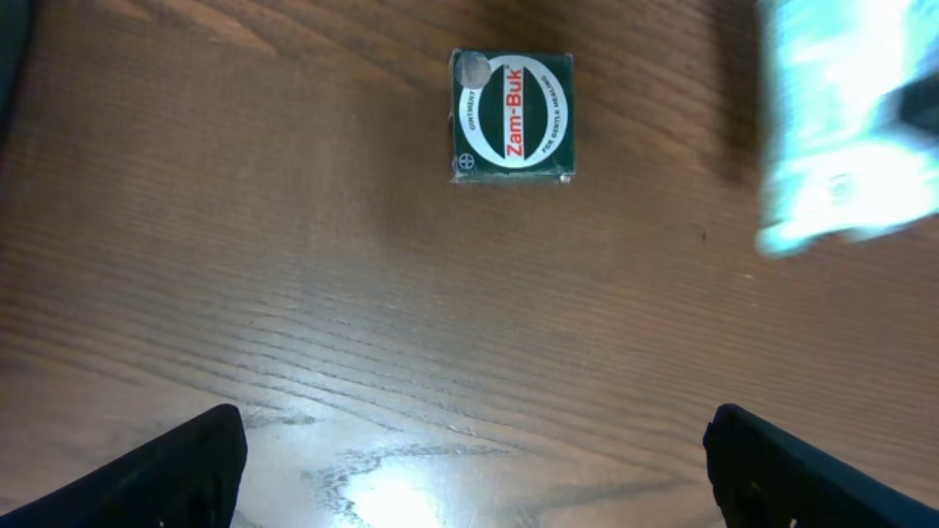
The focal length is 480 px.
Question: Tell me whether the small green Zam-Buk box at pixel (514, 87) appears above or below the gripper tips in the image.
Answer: Above

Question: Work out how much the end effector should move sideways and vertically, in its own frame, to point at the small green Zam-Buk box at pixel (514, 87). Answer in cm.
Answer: Right by 2.0 centimetres, up by 4.7 centimetres

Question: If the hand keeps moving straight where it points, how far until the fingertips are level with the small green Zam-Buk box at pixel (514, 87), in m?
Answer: 0.182 metres

